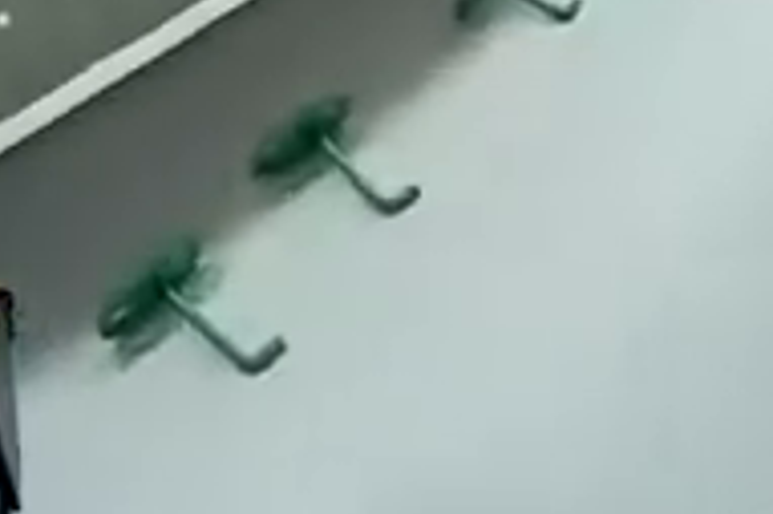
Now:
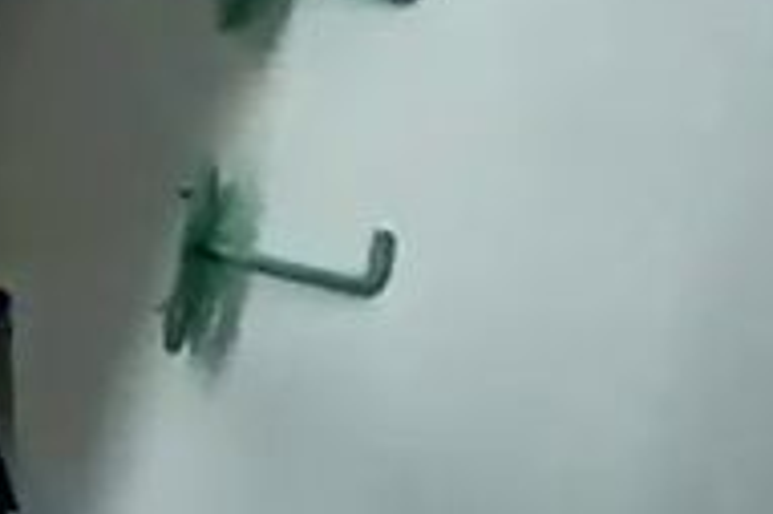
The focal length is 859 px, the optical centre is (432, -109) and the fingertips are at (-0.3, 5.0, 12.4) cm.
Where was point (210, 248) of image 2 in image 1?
[167, 292]
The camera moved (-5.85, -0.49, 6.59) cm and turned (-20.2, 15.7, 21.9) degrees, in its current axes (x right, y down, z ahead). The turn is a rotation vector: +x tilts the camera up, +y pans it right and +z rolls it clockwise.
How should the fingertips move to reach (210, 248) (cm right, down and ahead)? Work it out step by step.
Same point in image 1: (167, 292)
Lens distortion: large, but it mostly cancels out here
With the camera's turn undone = (167, 292) rotated by (20.2, -15.7, -21.9) degrees = (52, 101)
Shift in x = 52 - 210 = -158 px
Pixels from centre = 52 - 432 = -380 px
Depth = (focal length * move right - pixels from centre * move ahead) / shift = (859 * (-5.85) - (-380) * 6.59) / (-158) = (-5025.15 - (-2504.2)) / (-158) = -2520.95 / (-158) = 16.0 cm
Right of the camera ≈ -4.5 cm
Down from the camera ≈ 7.3 cm
Offset = (right, down, depth) - fingertips = (-4.5, 7.3, 16.0) - (-0.3, 5.0, 12.4) = (-4.2, 2.3, 3.6) cm
Would the fingertips close on that exact spot? no
